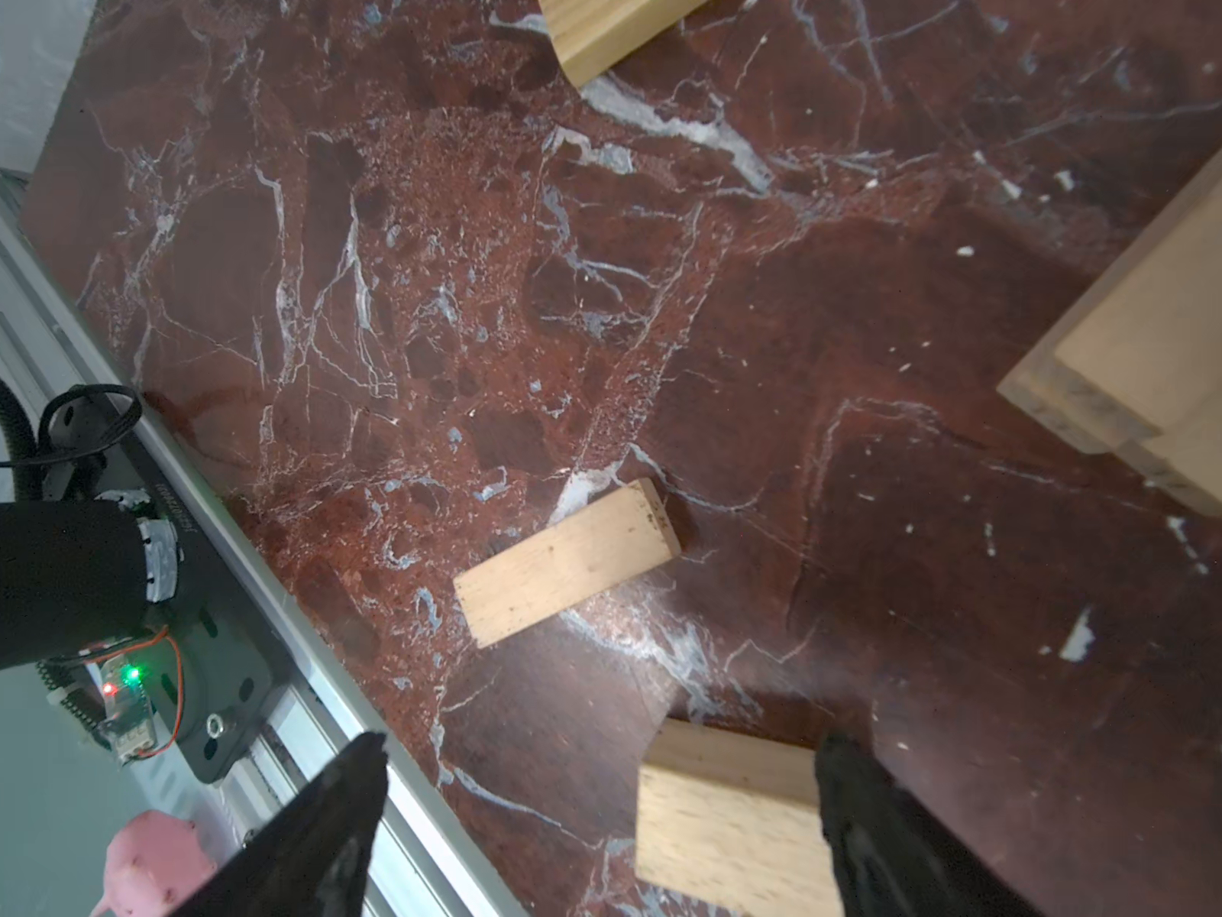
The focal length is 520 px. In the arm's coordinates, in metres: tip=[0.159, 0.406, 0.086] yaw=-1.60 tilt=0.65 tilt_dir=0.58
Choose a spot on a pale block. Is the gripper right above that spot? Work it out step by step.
Pale block: at (730, 826)
Where the gripper would land: (684, 642)
Offset right in the picture ≈ 0.018 m
Offset up in the picture ≈ -0.033 m
Picture right, in the arm's axes = (cos(yaw), sin(yaw)) = (cos(-1.60), sin(-1.60)) = (-0.029, -1.000)
Picture up, in the arm's axes = (-sin(yaw), cos(yaw)) = (1.000, -0.029)
Move = offset right × picture right + offset up × picture up = 0.018 × (-0.029, -1.000) + (-0.033) × (1.000, -0.029) = (-0.034, -0.017) m
Target = tip + move = (0.159, 0.406) + (-0.034, -0.017) = (0.125, 0.389) m
Distance to move = √((-0.034)² + (-0.017)²) = 0.038 m
Lined up (within 0.02 m)? 0.038 ≥ 0.02, so no
